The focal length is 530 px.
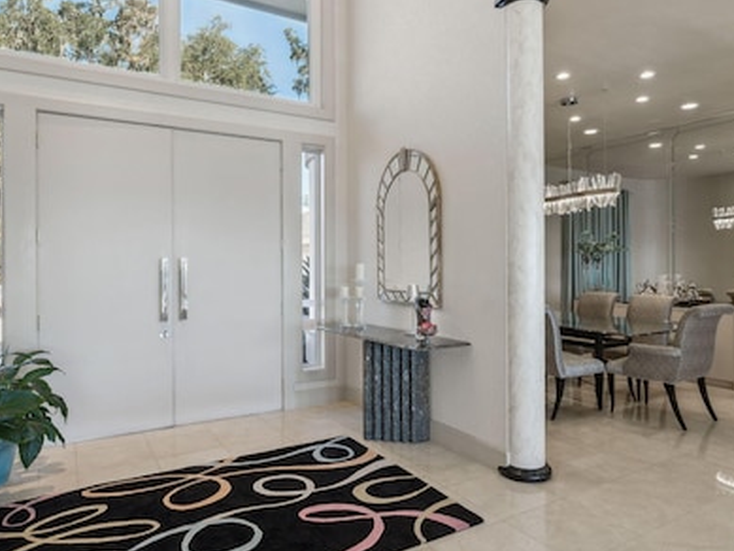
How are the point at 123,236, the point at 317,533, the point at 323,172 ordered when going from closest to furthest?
the point at 317,533
the point at 123,236
the point at 323,172

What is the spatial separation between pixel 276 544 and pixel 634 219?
6.50 meters

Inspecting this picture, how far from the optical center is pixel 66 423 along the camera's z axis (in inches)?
167

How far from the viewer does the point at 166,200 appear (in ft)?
14.8

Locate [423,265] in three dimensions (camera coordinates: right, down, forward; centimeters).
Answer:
(46, -9, 421)

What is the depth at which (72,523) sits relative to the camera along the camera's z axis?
2.92m

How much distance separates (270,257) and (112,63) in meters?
2.07

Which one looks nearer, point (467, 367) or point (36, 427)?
point (36, 427)

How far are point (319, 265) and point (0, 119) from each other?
280 centimetres

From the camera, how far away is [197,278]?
465 cm

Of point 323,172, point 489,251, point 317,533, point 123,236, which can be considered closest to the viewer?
point 317,533

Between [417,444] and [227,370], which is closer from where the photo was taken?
[417,444]

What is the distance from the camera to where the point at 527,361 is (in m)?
3.31

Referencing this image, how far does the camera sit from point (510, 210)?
10.9 feet

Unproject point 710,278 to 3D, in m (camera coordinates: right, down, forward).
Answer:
(4.15, 0.03, 6.24)

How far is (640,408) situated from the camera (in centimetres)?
495

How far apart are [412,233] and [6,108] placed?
10.4ft

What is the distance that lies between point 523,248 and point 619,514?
1575 mm

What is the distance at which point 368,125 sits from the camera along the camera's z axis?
16.3 ft

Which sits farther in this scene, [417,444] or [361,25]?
[361,25]

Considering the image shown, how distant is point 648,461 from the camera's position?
3596 mm

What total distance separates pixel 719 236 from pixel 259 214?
5358mm

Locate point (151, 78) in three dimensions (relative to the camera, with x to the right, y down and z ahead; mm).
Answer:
(-1792, -1655, 4464)
